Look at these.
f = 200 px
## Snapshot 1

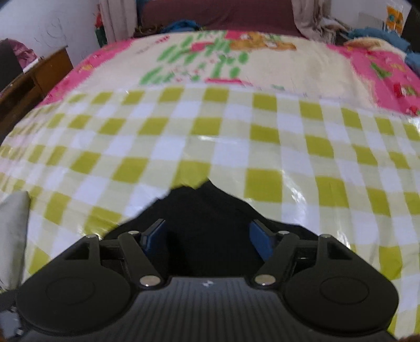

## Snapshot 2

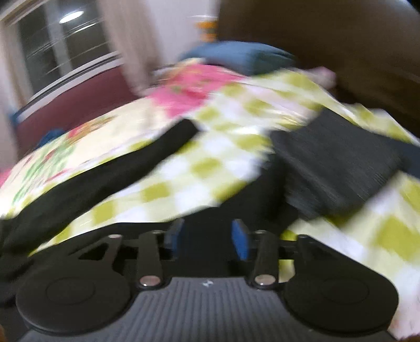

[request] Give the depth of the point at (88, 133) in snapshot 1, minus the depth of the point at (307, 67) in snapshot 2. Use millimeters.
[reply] -152 mm
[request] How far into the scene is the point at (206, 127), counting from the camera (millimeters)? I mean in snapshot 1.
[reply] 356 mm
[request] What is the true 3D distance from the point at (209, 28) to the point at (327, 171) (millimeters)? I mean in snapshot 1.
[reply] 1751 mm
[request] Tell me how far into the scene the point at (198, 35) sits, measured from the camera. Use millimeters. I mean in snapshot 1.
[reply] 787 mm
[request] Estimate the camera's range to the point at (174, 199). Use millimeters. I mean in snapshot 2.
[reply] 335 mm
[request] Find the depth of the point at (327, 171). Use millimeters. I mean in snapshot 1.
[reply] 279 mm
